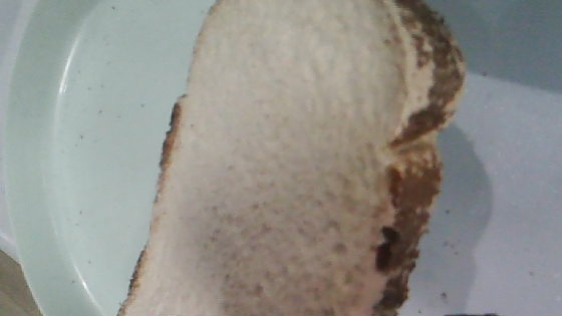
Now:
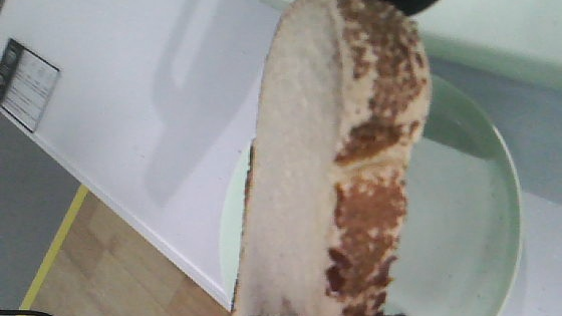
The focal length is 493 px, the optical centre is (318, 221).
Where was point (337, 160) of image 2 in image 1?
moved
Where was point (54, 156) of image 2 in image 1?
out of view
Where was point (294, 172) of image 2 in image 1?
moved
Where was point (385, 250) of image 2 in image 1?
moved
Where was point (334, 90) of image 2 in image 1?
moved
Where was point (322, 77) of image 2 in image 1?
moved
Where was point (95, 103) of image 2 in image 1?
out of view
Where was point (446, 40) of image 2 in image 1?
out of view
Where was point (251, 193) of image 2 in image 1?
moved
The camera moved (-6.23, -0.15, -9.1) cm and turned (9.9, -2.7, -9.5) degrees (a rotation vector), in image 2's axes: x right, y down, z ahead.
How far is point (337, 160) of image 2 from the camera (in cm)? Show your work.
In image 1: it moved, so can't triangulate
Estimated depth ≈ 8.5 cm
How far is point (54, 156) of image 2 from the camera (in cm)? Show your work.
In image 1: out of view, so can't triangulate
Estimated depth ≈ 48.7 cm
